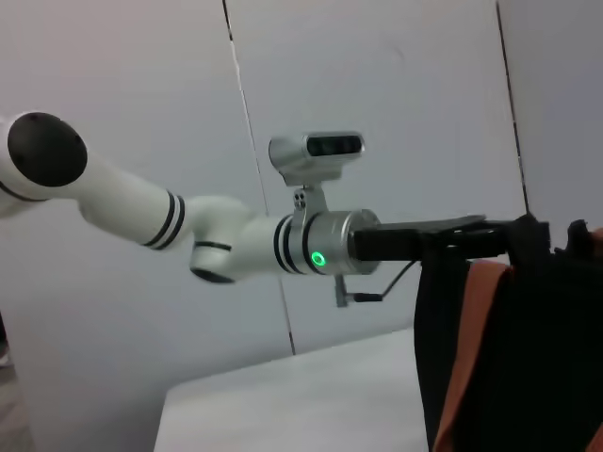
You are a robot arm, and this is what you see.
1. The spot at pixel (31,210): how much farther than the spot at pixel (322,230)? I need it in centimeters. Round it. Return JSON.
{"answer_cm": 31}
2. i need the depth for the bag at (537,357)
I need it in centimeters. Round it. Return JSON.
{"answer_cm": 31}
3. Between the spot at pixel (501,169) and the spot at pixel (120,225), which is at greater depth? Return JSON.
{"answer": "spot at pixel (501,169)"}
